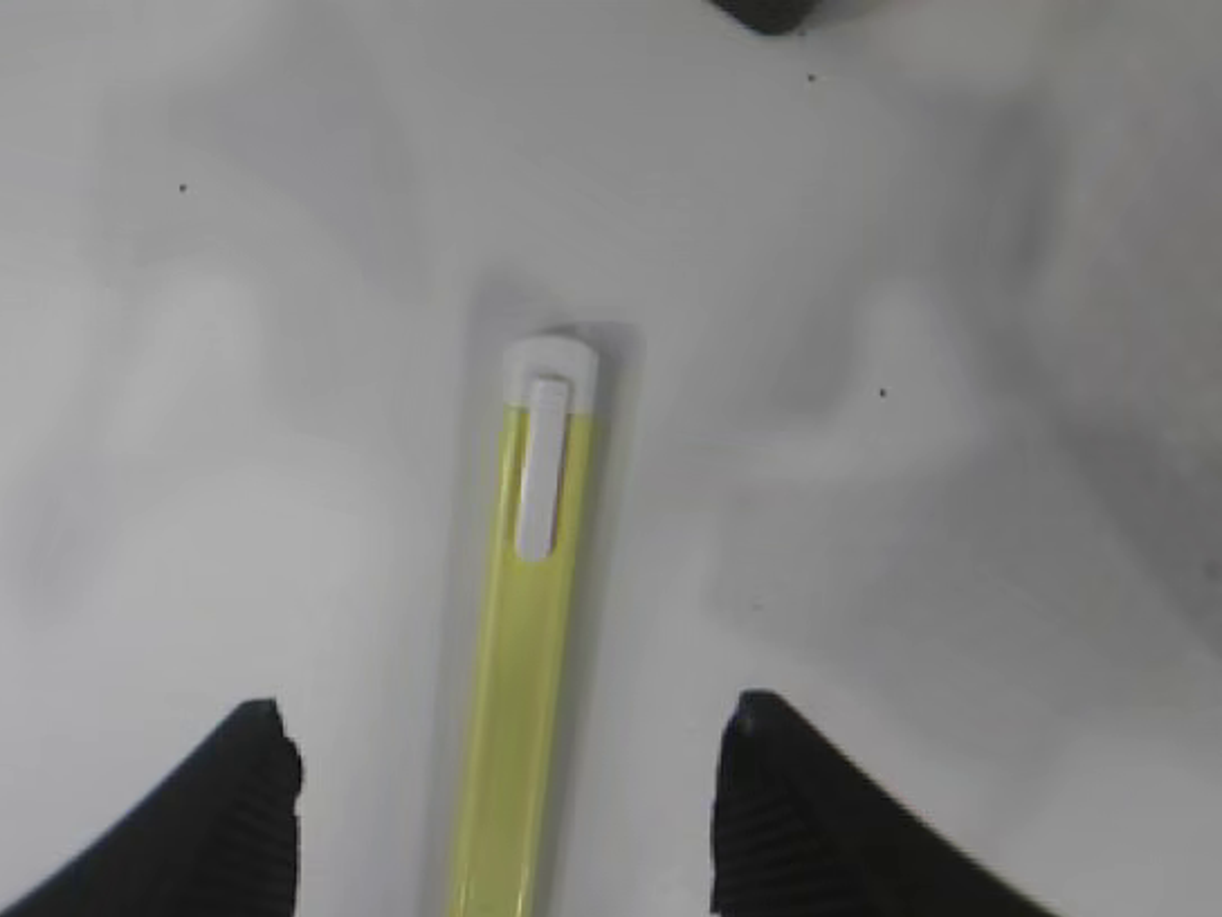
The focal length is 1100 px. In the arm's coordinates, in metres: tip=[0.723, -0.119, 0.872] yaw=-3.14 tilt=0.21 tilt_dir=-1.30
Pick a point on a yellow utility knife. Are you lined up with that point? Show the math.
Yellow utility knife: pixel (524, 720)
Going straight down, the gripper lands at: (511, 567)
Offset right in the image ≈ 0.002 m
Offset up in the image ≈ -0.026 m
Image right, in the arm's axes = (cos(yaw), sin(yaw)) = (cos(-3.14), sin(-3.14)) = (-1.000, -0.002)
Image up, in the arm's axes = (-sin(yaw), cos(yaw)) = (0.002, -1.000)
Move = offset right × image right + offset up × image up = 0.002 × (-1.000, -0.002) + (-0.026) × (0.002, -1.000) = (-0.002, 0.026) m
New position = tip + move = (0.723, -0.119) + (-0.002, 0.026) = (0.721, -0.093) m
Length of the move = √((-0.002)² + 0.026²) = 0.026 m
Lined up (within 0.02 m)? 0.026 ≥ 0.02, so no
